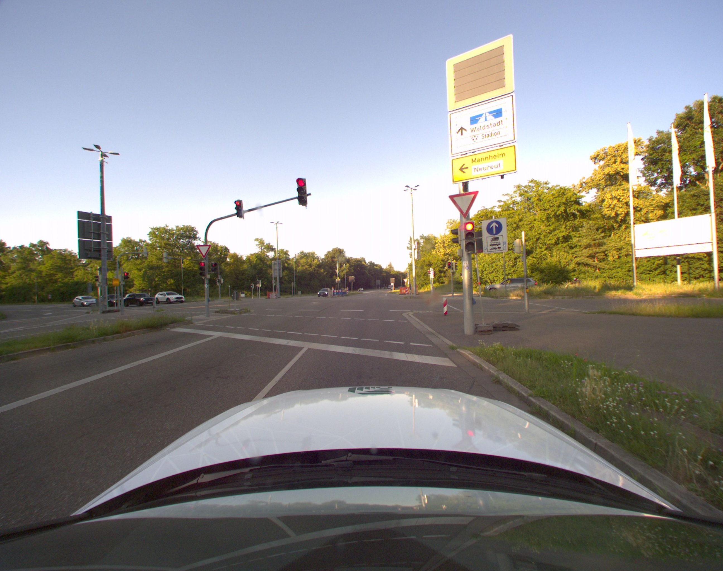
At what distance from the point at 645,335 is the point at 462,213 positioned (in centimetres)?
508

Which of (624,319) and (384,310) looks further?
(384,310)

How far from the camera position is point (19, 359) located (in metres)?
6.17

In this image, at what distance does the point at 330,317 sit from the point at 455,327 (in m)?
6.01

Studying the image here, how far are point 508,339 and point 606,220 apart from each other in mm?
47885

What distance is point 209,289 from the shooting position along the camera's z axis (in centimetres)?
6568

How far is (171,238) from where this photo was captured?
6804cm

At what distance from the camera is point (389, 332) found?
8.38 metres

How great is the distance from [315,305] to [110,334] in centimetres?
1254

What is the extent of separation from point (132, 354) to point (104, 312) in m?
23.0

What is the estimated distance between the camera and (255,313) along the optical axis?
54.1 ft

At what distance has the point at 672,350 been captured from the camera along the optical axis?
5094 mm

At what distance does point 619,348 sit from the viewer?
549cm

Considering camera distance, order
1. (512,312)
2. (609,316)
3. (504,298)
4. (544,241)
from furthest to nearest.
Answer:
(544,241), (504,298), (512,312), (609,316)

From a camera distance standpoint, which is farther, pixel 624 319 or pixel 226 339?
pixel 624 319

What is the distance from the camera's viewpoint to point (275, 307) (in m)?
21.2

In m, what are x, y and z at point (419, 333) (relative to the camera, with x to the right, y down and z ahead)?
(1.60, 1.47, 8.11)

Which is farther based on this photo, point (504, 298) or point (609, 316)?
point (504, 298)

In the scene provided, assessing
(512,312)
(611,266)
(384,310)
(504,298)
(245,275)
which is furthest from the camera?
(245,275)

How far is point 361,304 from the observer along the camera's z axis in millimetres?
20261

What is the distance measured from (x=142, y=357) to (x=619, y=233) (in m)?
49.3

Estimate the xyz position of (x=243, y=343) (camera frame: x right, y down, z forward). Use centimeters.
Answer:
(-336, 160, 737)

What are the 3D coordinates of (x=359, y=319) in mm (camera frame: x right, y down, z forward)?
(-277, 1503, 11419)
